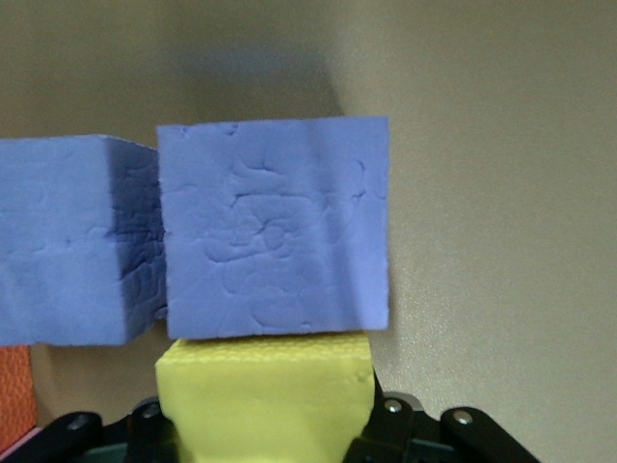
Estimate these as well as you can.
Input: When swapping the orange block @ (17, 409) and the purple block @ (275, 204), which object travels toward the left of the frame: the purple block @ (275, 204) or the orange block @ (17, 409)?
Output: the purple block
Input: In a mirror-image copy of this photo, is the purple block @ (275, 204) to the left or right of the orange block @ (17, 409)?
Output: left
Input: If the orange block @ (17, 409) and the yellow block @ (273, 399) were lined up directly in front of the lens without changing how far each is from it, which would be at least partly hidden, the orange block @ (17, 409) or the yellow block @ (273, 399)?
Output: the orange block
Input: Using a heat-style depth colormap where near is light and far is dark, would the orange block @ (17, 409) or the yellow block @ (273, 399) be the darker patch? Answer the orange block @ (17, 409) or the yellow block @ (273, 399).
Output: the orange block
